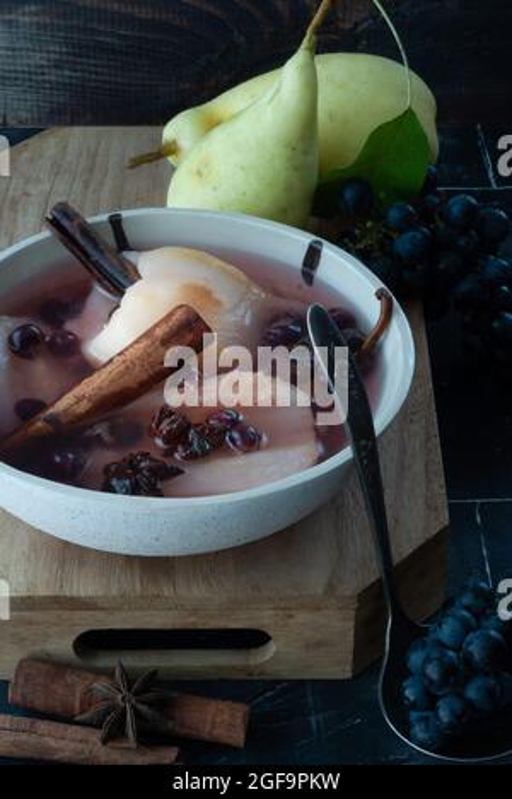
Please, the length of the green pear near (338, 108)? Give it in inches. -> About 5.0 inches
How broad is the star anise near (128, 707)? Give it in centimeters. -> About 3.1 centimeters
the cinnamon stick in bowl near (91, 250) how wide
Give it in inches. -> About 0.5 inches
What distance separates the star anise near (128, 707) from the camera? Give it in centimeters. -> About 71.9 centimeters
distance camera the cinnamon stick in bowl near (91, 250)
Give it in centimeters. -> About 78.4 centimeters
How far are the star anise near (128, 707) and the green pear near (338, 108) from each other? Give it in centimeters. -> About 28.3 centimeters
